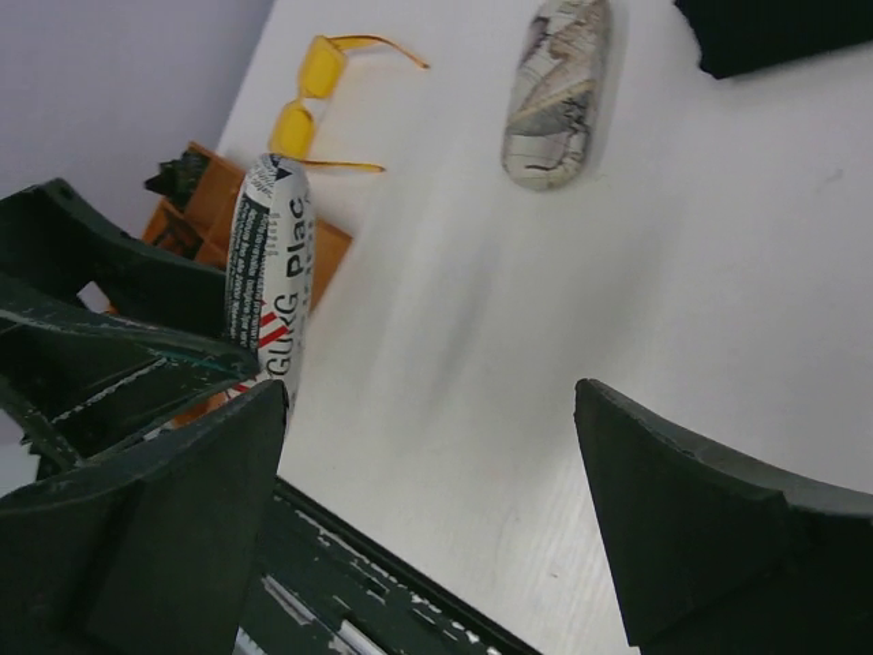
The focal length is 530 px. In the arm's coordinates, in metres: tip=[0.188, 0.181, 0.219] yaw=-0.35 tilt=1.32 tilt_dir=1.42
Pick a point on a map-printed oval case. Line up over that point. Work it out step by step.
Map-printed oval case: at (559, 81)
Spot straight below the gripper: (651, 462)
Gap right in the image ≈ -0.014 m
Gap up in the image ≈ 0.261 m
Image right, in the arm's axes = (cos(yaw), sin(yaw)) = (cos(-0.35), sin(-0.35)) = (0.939, -0.343)
Image up, in the arm's axes = (-sin(yaw), cos(yaw)) = (0.343, 0.939)
Move = gap right * image right + gap up * image up = -0.014 * (0.939, -0.343) + 0.261 * (0.343, 0.939) = (0.076, 0.250) m
Goal = tip + move = (0.188, 0.181) + (0.076, 0.250) = (0.264, 0.431) m
Length of the move = sqrt(0.076^2 + 0.250^2) = 0.261 m
Lined up before the move (within 0.02 m)? 0.261 >= 0.02, so no
